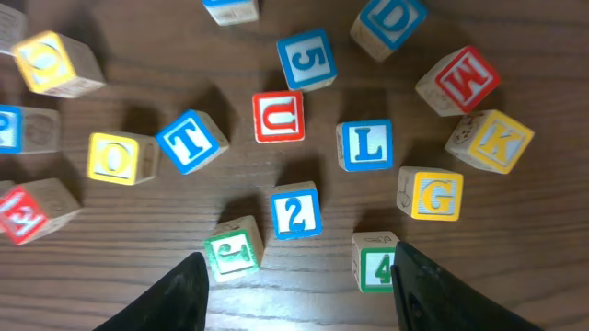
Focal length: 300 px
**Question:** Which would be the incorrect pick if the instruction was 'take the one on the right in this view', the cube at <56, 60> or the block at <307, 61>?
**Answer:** The cube

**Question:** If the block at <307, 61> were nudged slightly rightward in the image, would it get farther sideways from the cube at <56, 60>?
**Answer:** Yes

